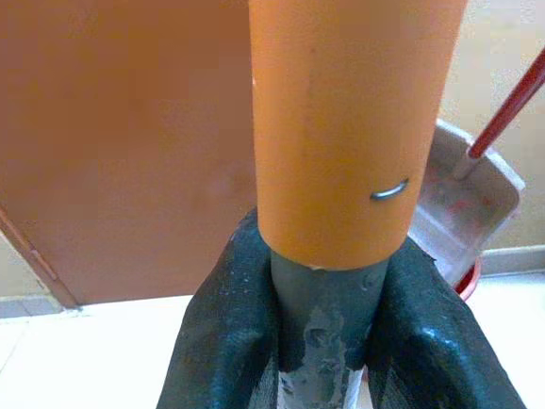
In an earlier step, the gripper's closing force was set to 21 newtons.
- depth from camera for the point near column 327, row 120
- 5.5 cm
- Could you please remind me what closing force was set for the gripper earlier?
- The gripper's closing force was set to 21 newtons.
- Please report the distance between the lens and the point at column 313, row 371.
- 7.5 cm
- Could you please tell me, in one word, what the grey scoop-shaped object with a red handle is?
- Dustpan
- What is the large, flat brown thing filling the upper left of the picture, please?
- A brown door or panel
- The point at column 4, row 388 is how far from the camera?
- 87.9 cm
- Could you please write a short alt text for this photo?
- A dark gripper is around an orange and dark grey cylindrical object in front of a brown panel and a pale floor.
